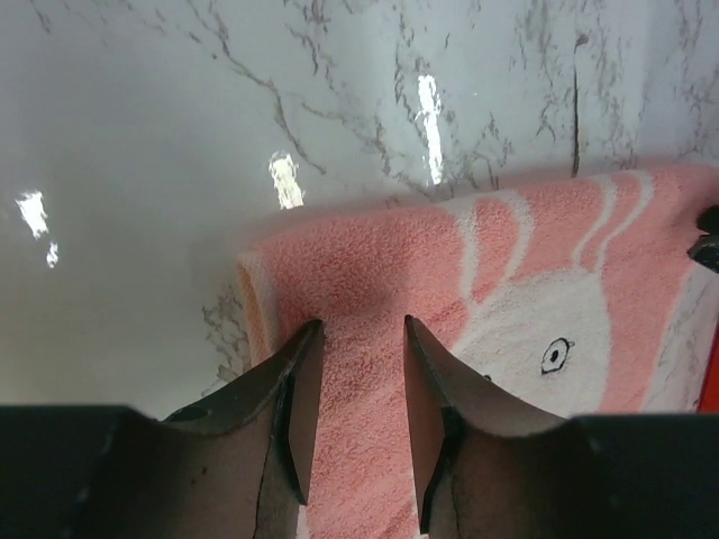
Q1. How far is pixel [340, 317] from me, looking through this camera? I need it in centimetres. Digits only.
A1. 14.3

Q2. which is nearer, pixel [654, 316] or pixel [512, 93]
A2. pixel [512, 93]

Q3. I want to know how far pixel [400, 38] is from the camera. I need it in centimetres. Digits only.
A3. 13.1

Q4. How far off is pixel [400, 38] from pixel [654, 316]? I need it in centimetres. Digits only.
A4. 21.8

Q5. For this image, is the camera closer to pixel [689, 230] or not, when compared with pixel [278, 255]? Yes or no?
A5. No.

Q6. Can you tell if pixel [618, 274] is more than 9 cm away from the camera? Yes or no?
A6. Yes.

